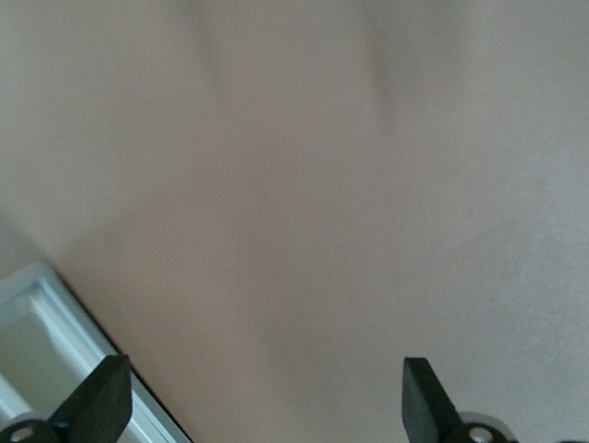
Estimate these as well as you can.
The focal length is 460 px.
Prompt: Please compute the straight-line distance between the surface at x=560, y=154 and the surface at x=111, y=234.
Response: About 0.310 m, straight-line.

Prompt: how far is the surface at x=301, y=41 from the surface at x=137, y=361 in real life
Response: The distance is about 0.314 m.

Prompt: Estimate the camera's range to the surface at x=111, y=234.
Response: About 0.361 m.

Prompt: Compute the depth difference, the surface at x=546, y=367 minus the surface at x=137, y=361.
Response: -0.132 m, approximately.

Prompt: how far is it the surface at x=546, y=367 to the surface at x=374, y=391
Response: They're about 0.116 m apart.

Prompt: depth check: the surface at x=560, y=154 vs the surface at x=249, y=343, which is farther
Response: The surface at x=249, y=343 is further.

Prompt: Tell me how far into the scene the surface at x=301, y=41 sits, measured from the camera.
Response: It's about 0.251 m away.

